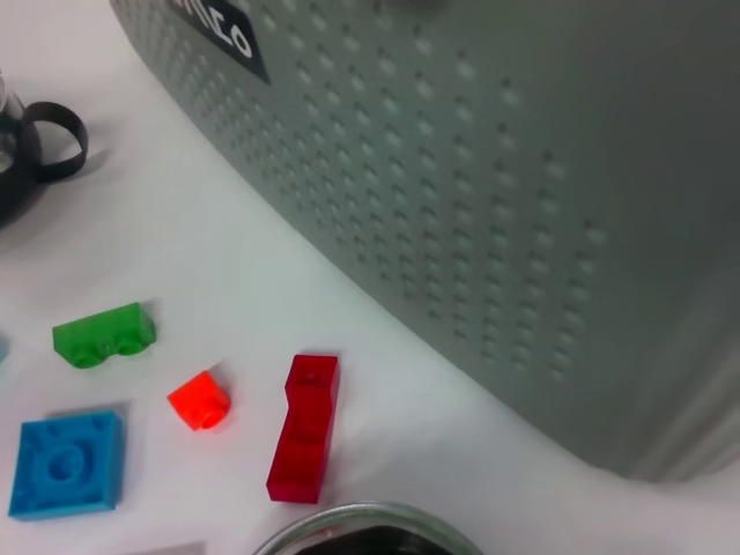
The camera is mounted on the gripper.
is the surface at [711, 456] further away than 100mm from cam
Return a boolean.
true
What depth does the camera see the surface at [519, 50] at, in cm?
Around 11.0cm.
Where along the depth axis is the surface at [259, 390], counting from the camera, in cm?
Depth: 24.8cm.
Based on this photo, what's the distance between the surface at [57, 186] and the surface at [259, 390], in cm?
I get 14.2cm.
